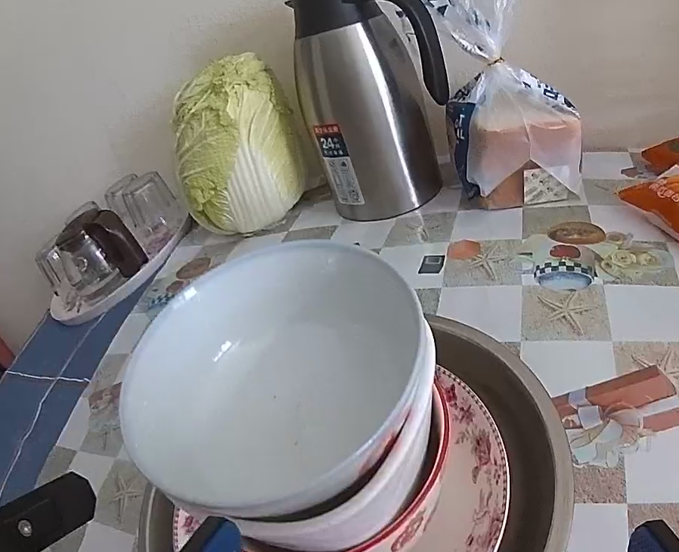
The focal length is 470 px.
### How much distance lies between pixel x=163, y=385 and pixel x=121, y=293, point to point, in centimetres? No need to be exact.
Roughly 47 cm.

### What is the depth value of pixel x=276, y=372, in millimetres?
The depth is 192 mm.

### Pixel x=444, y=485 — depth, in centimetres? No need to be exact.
It's about 21 cm away.

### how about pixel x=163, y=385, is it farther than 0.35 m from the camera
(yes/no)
No

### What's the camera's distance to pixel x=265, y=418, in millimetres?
Pixel x=265, y=418 sits about 179 mm away.

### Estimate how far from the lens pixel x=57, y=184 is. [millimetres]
814 mm, roughly.

